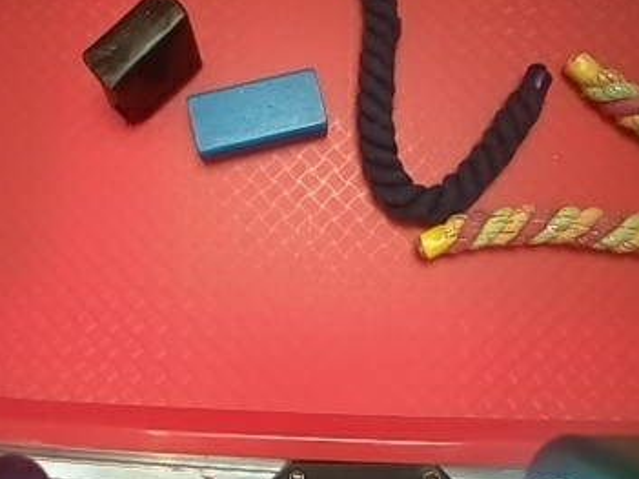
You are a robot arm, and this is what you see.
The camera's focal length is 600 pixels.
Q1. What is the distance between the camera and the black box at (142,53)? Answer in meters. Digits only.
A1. 0.261

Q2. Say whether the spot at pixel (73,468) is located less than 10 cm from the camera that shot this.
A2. no

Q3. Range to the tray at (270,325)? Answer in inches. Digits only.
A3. 11.2

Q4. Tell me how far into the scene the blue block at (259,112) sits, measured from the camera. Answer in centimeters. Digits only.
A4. 28.7

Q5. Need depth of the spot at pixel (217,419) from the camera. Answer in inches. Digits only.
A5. 10.7

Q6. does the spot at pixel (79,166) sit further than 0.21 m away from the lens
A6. yes

